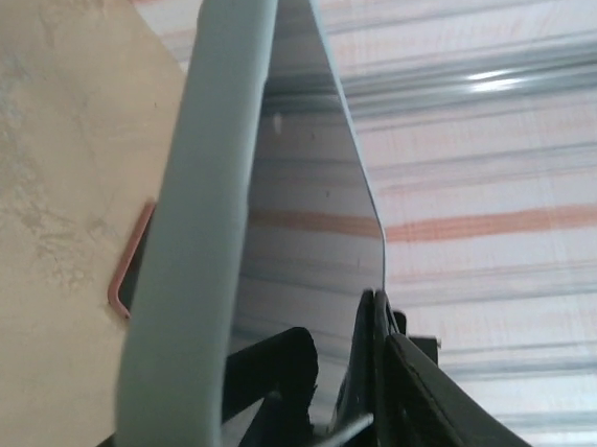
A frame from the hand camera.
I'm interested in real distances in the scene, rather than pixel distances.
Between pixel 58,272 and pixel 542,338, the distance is 65.1 cm.
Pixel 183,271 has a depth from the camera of 6.0 cm.
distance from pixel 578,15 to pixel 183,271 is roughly 74.5 cm
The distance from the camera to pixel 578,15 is 58.3 cm.
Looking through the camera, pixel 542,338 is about 61.7 cm away.
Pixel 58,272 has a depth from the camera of 34.9 cm.
